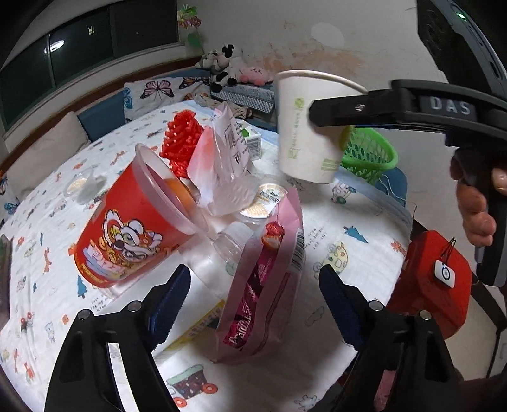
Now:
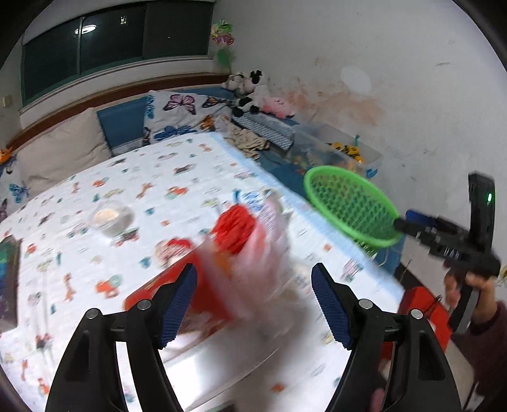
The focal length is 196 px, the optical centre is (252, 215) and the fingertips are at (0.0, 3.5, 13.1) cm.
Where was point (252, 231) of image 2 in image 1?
[200, 136]
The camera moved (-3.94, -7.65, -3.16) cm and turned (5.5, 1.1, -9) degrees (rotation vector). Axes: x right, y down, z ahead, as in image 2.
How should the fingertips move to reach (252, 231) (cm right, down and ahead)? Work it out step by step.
Match in image 1: (200, 136)
Lens distortion: too large to triangulate
Depth ≈ 18.3 cm
Right of the camera = (x - centre x) · depth / focal length = (252 - 252) · 18.3 / 196 = 0.0 cm
Down from the camera = (y - centre y) · depth / focal length = (231 - 215) · 18.3 / 196 = 1.5 cm
Offset = (right, down, depth) - fingertips = (0.0, 1.5, 18.3) - (0.0, 3.5, 13.1) = (0.0, -2.0, 5.2) cm
Would the fingertips close on that exact spot? no
